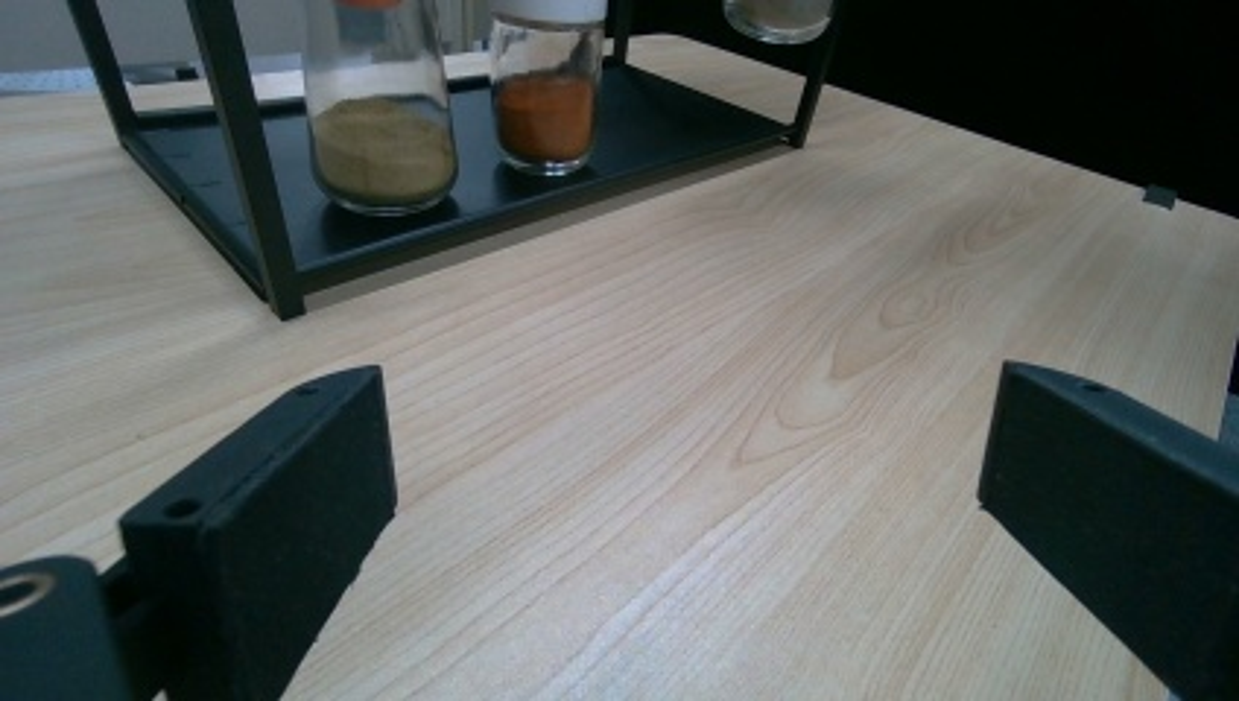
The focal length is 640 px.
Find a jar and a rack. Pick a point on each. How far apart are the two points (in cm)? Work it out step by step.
Jar: at (375, 80), depth ≈ 26.7 cm
Rack: at (217, 188), depth ≈ 30.6 cm
Gap in the image plane ≈ 9.9 cm
Depth gap = 30.6 − 26.7 = 3.9 cm
Straight-line distance = √(gap in the image plane² + depth gap²) = √(9.9² + 3.9²) = 10.6 cm
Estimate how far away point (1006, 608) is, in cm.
18.6
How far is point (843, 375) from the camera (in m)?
0.27
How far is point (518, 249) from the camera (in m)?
0.32
